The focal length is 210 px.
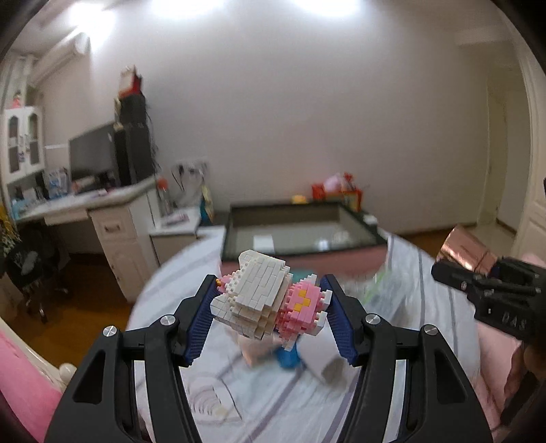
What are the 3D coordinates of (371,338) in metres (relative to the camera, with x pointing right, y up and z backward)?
(0.040, -0.044, -0.065)

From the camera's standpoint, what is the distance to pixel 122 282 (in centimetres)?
108.4

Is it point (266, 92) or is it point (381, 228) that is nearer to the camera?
point (266, 92)

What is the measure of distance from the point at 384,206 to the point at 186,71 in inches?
76.38

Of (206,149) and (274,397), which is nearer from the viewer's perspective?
(274,397)

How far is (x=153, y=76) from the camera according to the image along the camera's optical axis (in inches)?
42.13

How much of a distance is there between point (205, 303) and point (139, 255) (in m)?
1.175

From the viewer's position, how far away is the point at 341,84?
4.077 feet

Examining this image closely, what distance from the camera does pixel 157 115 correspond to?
47.19 inches

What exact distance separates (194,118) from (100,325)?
5.053 feet

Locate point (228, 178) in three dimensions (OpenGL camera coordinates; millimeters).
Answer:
(-274, 325, -1446)

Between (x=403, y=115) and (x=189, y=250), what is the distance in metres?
1.920

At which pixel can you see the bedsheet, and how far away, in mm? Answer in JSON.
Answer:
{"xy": [436, 306], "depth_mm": 222}

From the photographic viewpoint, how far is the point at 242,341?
19.5 centimetres

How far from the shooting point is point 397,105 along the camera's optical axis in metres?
1.321

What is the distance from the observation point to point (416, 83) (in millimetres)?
1233

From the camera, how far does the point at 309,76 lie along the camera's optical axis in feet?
3.961
